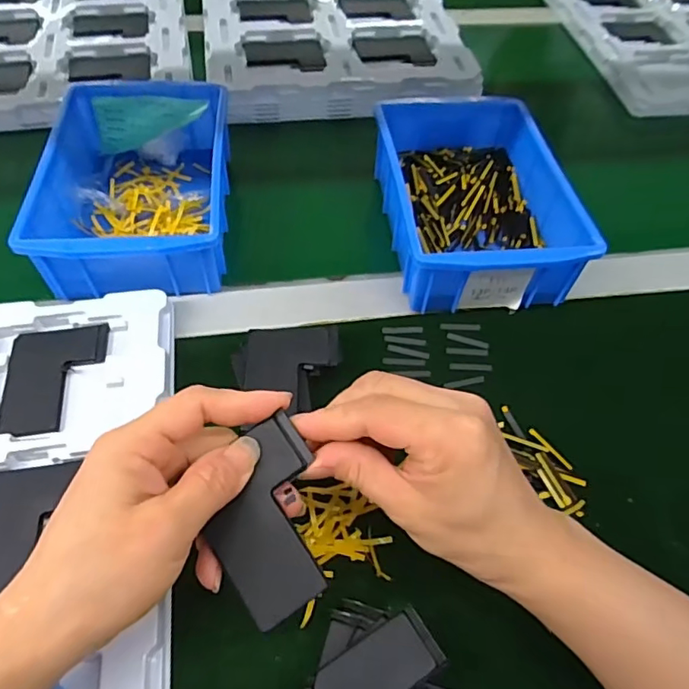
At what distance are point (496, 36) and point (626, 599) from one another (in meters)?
1.30

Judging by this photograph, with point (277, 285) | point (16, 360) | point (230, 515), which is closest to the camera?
point (230, 515)

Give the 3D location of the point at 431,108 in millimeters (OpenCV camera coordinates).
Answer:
(78, -212, 485)

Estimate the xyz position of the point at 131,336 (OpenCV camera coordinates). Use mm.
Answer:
(-144, -5, 364)

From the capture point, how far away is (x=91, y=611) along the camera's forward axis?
7.65 inches

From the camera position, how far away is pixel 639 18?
29.08 inches

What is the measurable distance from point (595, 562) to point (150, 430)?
0.21 meters

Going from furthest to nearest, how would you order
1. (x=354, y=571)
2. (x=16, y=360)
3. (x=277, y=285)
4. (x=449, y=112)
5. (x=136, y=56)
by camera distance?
1. (x=136, y=56)
2. (x=449, y=112)
3. (x=277, y=285)
4. (x=16, y=360)
5. (x=354, y=571)

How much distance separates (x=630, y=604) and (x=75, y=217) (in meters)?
0.46

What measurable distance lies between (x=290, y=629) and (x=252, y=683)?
2.9 centimetres

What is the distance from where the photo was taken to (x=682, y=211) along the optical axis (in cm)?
74.3

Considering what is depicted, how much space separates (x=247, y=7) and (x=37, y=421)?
21.08 inches

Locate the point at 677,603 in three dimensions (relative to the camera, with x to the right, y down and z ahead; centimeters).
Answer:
(14.8, 11.5, 24.0)

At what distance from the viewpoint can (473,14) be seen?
0.70 m

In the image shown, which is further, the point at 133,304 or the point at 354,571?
the point at 133,304

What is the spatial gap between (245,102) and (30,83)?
215mm

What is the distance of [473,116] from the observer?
0.49 metres

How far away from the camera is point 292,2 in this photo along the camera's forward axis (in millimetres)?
642

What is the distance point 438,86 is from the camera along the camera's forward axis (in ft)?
1.82

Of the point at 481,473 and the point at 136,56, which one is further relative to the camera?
the point at 136,56

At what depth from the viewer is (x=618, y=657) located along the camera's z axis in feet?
0.75

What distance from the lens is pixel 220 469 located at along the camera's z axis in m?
0.23
